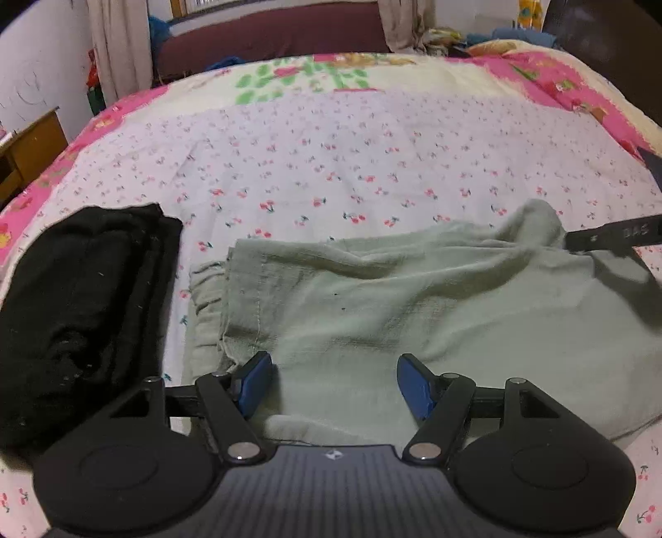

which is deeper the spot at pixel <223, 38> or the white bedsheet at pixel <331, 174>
The spot at pixel <223, 38>
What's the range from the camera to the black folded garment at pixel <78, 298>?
Roughly 14.6cm
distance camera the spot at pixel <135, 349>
Roughly 15.2cm
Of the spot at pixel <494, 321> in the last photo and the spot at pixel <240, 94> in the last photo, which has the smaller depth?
The spot at pixel <494, 321> in the last photo
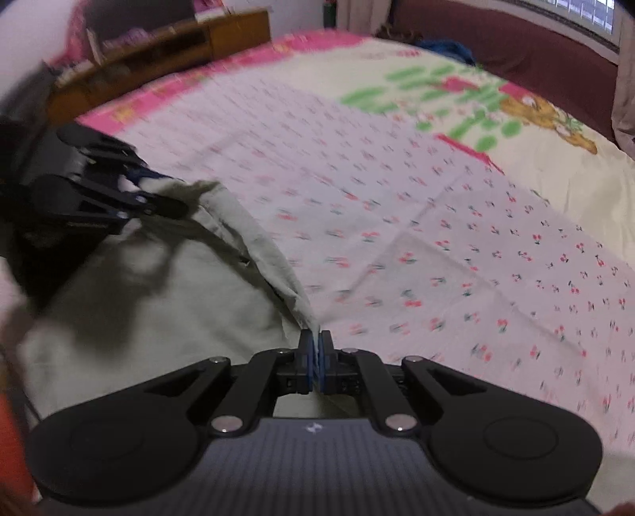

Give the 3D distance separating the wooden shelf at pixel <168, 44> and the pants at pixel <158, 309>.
Roughly 145.7cm
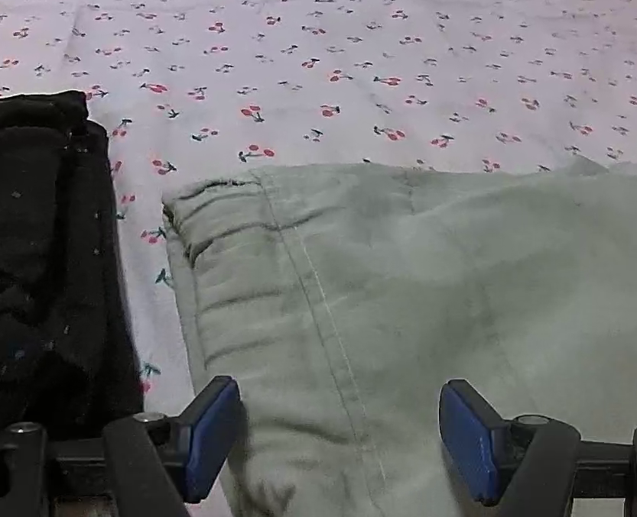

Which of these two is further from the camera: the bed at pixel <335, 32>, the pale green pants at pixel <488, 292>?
The bed
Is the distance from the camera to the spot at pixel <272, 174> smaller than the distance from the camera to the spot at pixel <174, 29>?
Yes
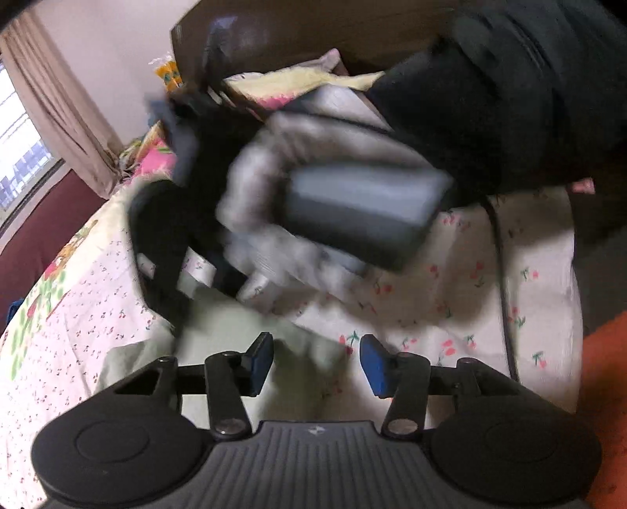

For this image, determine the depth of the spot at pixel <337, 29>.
Roughly 61.2cm
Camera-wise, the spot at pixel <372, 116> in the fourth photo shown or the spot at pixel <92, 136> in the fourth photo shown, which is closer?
The spot at pixel <372, 116> in the fourth photo shown
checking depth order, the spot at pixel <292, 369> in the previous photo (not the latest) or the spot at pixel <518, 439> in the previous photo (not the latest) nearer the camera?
The spot at pixel <518, 439> in the previous photo (not the latest)
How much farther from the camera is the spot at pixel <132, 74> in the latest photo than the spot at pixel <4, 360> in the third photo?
140.0cm
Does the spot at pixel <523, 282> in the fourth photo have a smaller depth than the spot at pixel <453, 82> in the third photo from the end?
Yes
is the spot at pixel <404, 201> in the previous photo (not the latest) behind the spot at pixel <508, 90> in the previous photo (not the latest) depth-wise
No
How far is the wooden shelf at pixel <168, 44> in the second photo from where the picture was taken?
Roughly 99.2cm
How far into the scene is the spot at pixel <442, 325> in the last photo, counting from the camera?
Roughly 16.3cm
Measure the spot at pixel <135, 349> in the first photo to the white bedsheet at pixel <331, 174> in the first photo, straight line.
Roughly 24.3cm
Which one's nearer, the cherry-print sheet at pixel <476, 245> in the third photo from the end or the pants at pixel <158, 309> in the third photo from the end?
The pants
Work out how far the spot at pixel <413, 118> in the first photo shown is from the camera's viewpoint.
Roughly 41.8cm
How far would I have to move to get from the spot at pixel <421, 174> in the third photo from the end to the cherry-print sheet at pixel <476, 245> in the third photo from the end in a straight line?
Roughly 11.6cm
